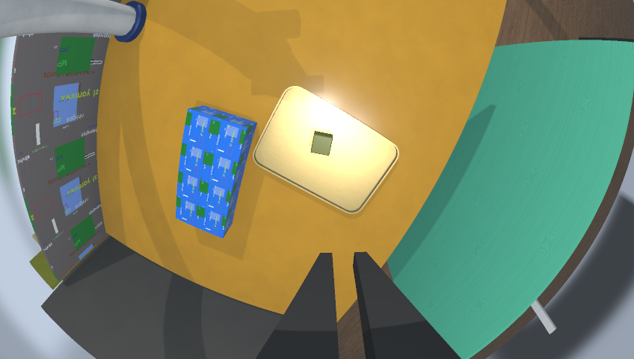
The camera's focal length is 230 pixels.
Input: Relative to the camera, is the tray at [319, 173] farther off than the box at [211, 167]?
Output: yes
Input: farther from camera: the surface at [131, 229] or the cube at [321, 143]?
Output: surface at [131, 229]
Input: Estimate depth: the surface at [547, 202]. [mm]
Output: 336
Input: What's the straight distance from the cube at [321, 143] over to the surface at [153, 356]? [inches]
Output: 23.8
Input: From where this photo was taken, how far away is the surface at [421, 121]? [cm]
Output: 35.7
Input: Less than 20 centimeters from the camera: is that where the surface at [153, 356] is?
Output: no
